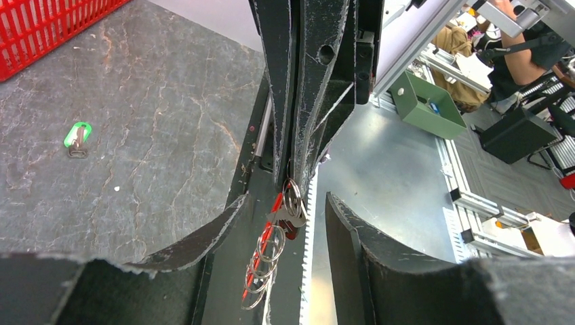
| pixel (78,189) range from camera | 0.381 m |
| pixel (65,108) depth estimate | 0.435 m |
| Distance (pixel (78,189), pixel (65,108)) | 0.142 m |
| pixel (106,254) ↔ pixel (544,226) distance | 0.961 m |
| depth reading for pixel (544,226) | 0.745 m |
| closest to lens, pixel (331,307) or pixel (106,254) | Pixel (106,254) |
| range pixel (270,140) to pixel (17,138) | 0.372 m |
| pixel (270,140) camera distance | 0.572 m |
